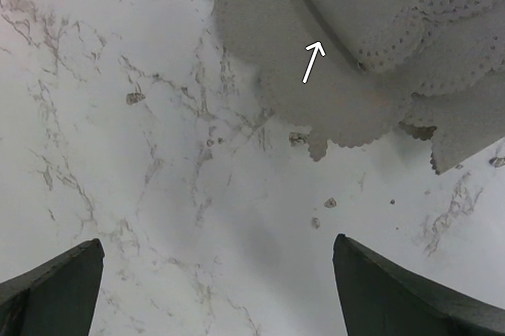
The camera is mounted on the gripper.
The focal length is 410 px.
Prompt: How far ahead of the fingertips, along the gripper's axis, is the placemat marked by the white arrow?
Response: 0.077 meters

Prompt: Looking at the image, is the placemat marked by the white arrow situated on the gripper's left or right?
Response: right

